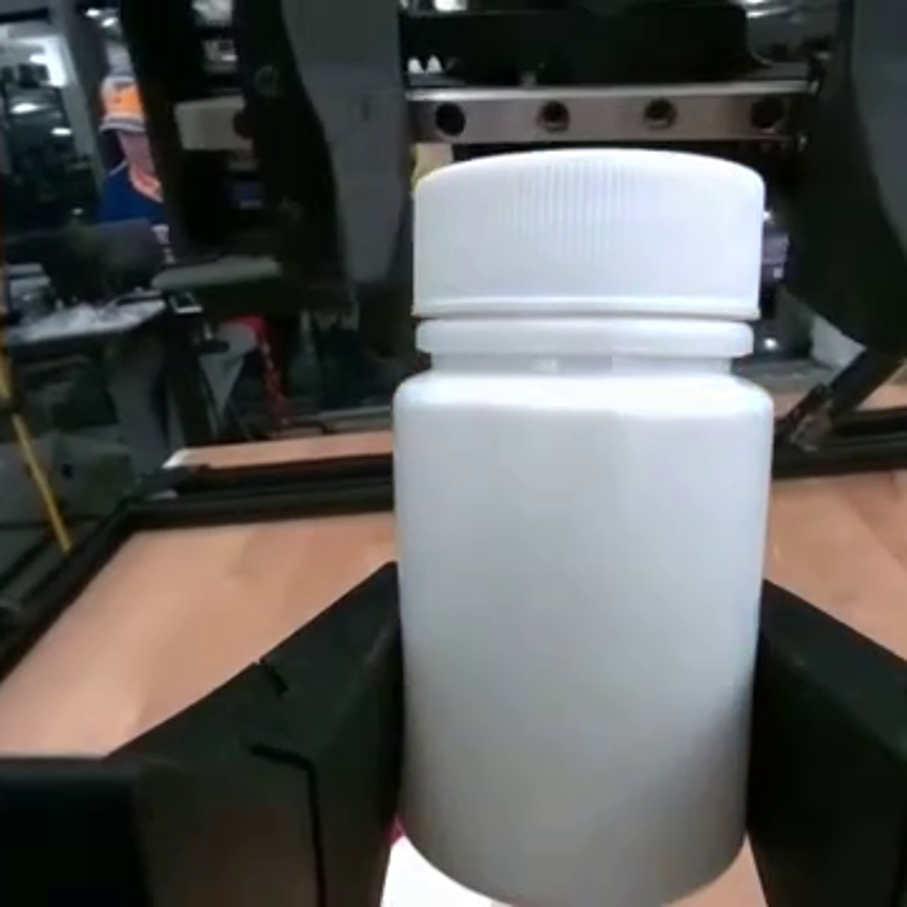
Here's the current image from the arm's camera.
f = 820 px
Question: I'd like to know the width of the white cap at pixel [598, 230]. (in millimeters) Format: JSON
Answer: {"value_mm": 15}

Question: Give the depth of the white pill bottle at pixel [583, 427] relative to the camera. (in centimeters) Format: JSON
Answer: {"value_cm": 7.4}

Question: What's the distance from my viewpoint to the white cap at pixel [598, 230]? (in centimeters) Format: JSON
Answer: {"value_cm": 7.4}

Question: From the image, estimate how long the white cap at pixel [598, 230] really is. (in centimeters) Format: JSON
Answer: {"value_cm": 3.4}

